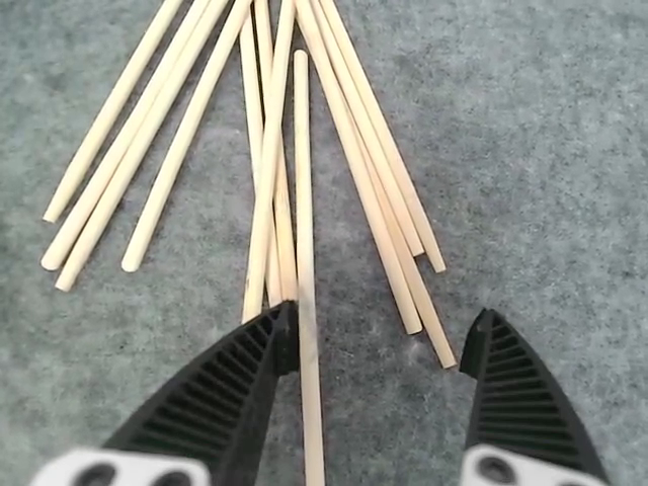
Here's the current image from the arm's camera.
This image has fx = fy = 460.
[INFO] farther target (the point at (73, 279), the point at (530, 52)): point at (530, 52)
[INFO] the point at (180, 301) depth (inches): 6.2
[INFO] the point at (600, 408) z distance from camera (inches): 6.1
